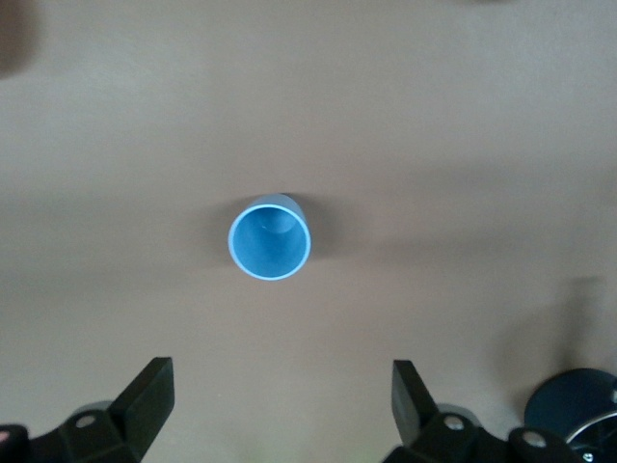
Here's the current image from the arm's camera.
Estimate the camera's range to pixel (512, 300). roughly 50.4 cm
So which is further, pixel (323, 322) or pixel (93, 80)? pixel (323, 322)
Report the depth value at pixel (129, 437). roughly 11.5 cm
Distance from pixel (323, 322) to pixel (166, 37)? roughly 39.2 cm
Is pixel (222, 144) more than 90 cm from where the picture was taken? no
I'd like to know the distance between pixel (222, 144) and pixel (512, 300). roughly 43.0 cm
How far back from the lens is pixel (166, 37)? roughly 39.8 cm
